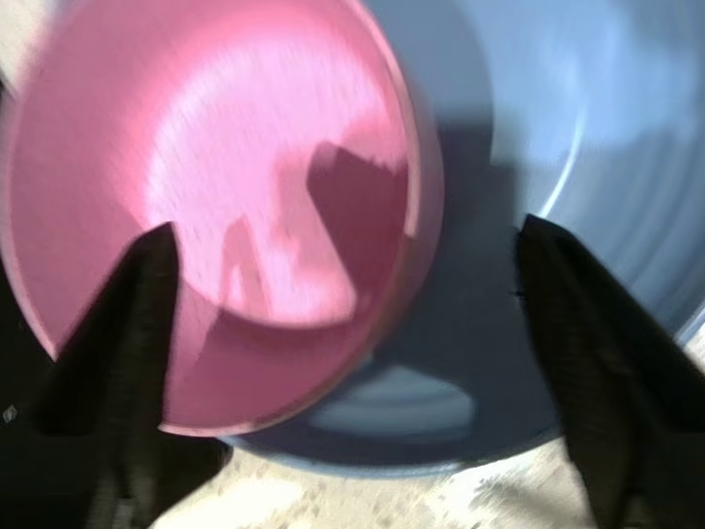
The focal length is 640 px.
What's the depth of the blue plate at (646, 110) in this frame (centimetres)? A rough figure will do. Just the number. 17
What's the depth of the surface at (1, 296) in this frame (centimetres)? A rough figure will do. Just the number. 24
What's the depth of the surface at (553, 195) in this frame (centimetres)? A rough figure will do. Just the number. 18
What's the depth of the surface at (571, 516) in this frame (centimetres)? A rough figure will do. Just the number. 18
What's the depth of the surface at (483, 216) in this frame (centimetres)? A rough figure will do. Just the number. 19
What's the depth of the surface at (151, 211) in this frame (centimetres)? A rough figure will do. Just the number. 20
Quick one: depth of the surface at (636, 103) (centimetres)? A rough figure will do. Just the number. 17
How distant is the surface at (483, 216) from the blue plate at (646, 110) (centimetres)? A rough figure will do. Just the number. 5
